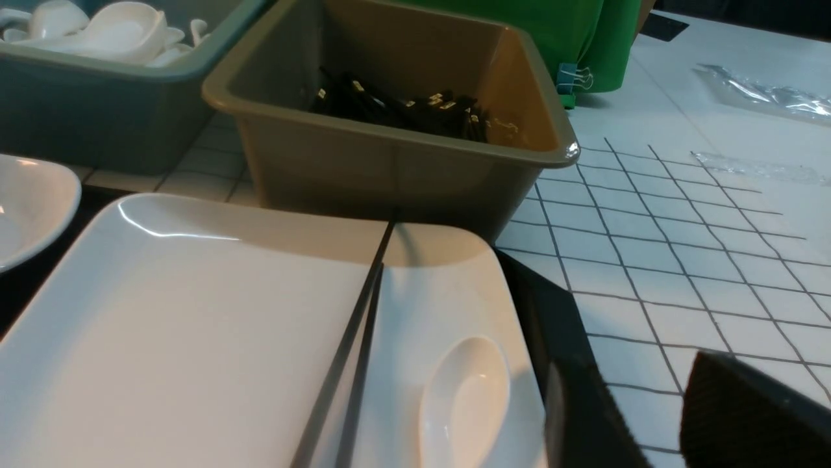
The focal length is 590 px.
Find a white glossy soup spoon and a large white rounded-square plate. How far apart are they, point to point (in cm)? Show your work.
White glossy soup spoon: at (464, 390), depth ≈ 29.9 cm
Large white rounded-square plate: at (195, 325), depth ≈ 30.6 cm
Difference across the image ≈ 14.2 cm
Depth difference = 30.6 - 29.9 = 0.7 cm
Straight-line distance = √(difference across the image² + depth difference²) = √(14.2² + 0.7²) = 14.2 cm
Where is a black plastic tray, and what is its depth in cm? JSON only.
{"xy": [545, 305], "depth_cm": 33.5}
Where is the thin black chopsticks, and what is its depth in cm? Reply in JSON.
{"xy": [354, 324], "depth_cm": 32.1}
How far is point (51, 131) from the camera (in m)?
0.392
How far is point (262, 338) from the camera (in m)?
0.306
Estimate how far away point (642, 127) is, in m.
0.674
